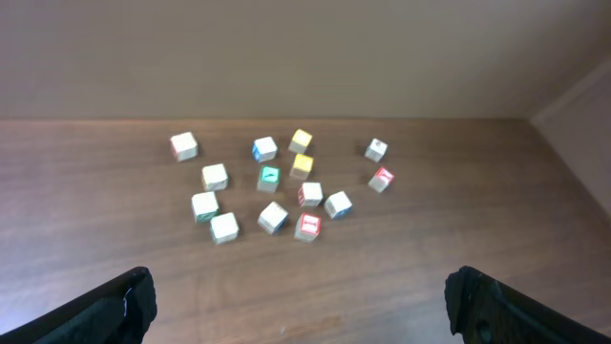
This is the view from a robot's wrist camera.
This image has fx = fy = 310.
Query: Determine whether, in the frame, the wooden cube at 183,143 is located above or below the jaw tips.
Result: Above.
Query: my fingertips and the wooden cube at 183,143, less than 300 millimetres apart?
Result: No.
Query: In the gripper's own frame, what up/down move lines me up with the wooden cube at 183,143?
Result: Down by 103 millimetres.
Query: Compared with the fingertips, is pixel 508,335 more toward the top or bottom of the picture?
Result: Bottom.
